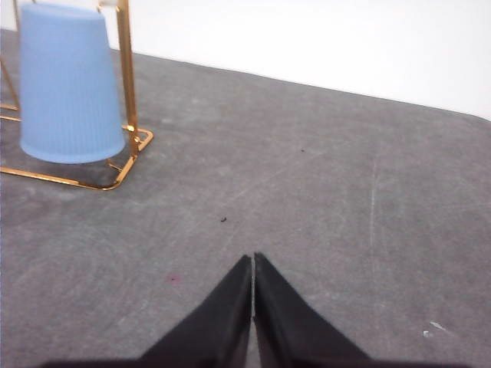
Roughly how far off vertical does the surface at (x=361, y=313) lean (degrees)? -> 90 degrees
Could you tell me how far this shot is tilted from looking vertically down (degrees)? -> 56 degrees
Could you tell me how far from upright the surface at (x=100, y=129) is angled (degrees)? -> 7 degrees
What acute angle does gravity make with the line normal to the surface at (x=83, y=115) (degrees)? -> 80 degrees
